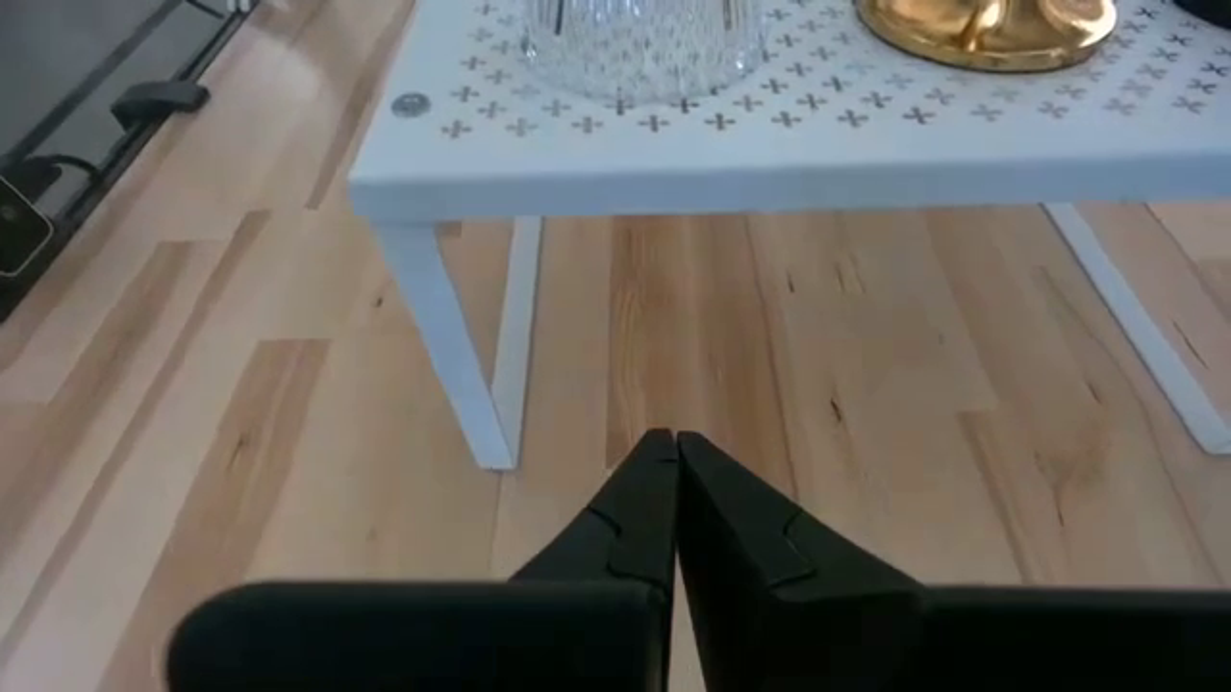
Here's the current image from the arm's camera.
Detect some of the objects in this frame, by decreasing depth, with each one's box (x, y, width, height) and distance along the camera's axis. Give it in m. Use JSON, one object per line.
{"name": "black object", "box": [112, 81, 98, 50], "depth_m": 0.428}
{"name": "clear glass vase", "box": [523, 0, 241, 104], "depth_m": 0.165}

